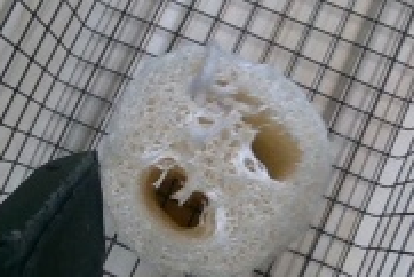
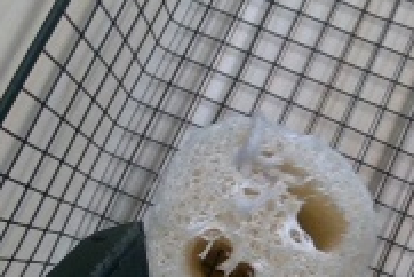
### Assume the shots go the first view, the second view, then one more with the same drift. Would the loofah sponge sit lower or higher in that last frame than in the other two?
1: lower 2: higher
1

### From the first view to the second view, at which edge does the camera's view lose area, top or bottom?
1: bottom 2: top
1

